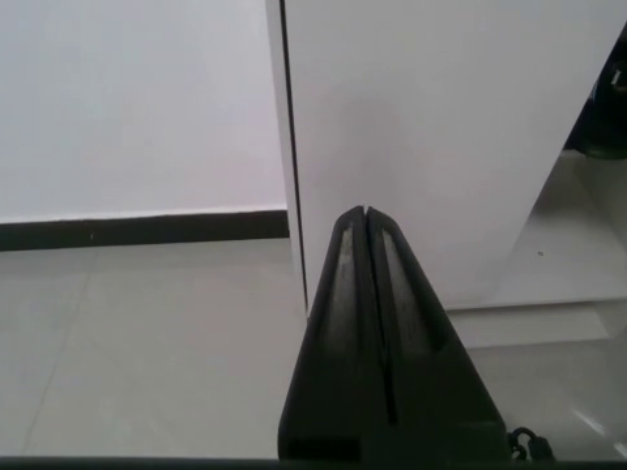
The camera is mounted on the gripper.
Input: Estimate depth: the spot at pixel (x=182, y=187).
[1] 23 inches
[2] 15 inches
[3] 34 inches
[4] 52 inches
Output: 1
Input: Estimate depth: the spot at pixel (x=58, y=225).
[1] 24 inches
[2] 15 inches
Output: 1
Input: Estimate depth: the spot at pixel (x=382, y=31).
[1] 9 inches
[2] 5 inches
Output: 1
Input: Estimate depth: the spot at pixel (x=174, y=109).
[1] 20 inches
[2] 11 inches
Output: 1
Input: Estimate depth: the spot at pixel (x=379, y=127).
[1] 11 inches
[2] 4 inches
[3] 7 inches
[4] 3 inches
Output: 1
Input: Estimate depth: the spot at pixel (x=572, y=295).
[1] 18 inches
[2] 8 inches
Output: 1
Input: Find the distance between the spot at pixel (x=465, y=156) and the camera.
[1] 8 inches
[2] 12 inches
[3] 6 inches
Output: 2
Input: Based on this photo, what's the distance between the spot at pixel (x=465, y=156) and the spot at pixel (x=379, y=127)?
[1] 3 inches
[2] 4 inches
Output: 1
